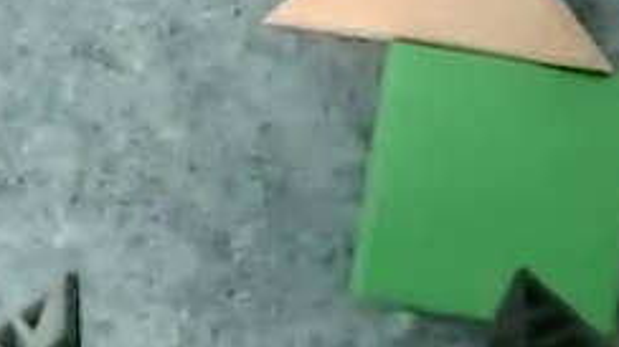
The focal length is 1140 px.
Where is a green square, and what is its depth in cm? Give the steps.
Position in the image: (506, 160)
Endpoints: (483, 317), (522, 62)
Span in the image = √((522 - 483)² + (317 - 62)²) = 258 px
Physical span ≈ 3.1 cm
Distance from the camera = focal length · physical span / span in the image = 1140 · 3.1 / 258 = 13.7 cm
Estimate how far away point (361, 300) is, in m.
0.15
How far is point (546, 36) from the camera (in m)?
0.14
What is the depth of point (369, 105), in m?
0.15
